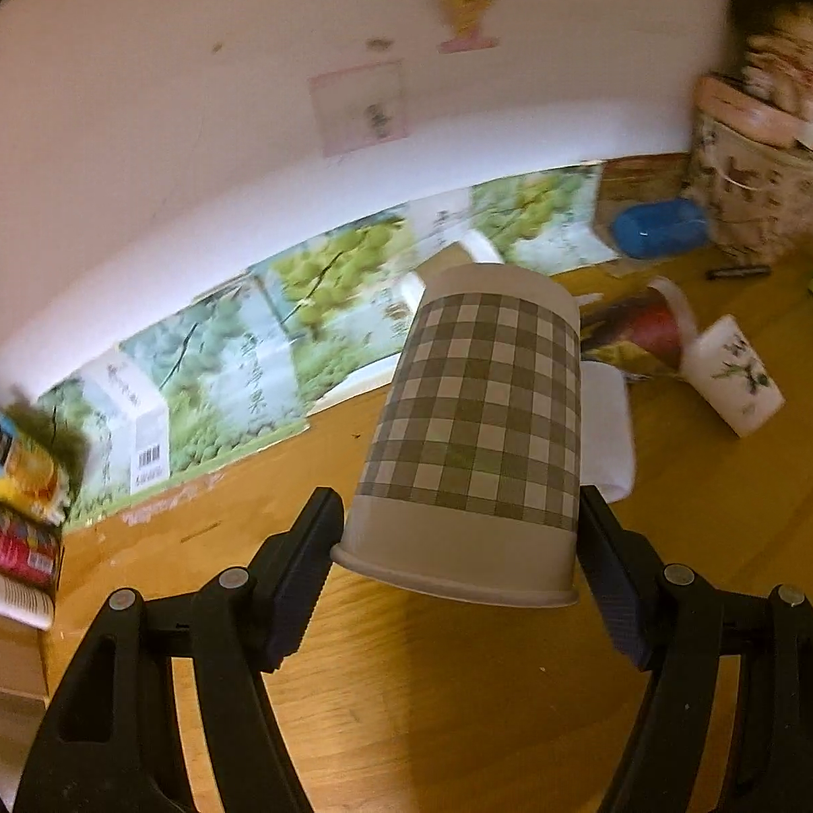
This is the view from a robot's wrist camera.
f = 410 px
Q1. Relative to the grey-and-white checked paper cup, is the mug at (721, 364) farther from or closer to the camera?
A1. farther

Q2. Across the image, toward the mug, which way does the grey-and-white checked paper cup need to go? Left or right?
A2. right

Q3. Which vertical direction in the frame gets the grey-and-white checked paper cup over to the mug?
A3. up

Q4. Estimate the width of the grey-and-white checked paper cup: is it above 4 in?
A4. no

